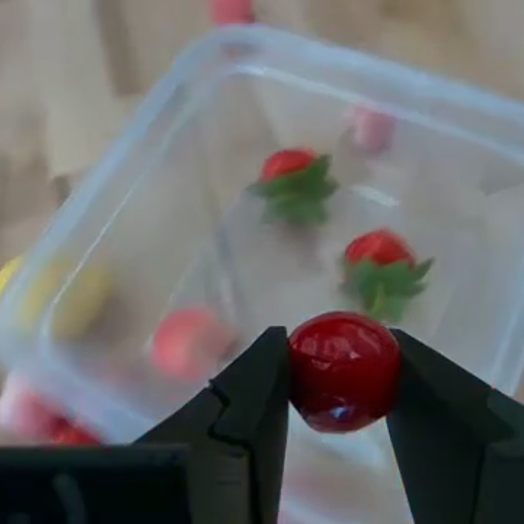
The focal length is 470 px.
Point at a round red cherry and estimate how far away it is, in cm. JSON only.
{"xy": [342, 347], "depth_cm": 8.9}
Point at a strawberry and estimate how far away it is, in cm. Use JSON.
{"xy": [384, 275], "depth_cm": 20.3}
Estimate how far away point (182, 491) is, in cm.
3.6
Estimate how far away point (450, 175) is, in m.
0.244
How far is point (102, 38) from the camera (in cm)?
31.6
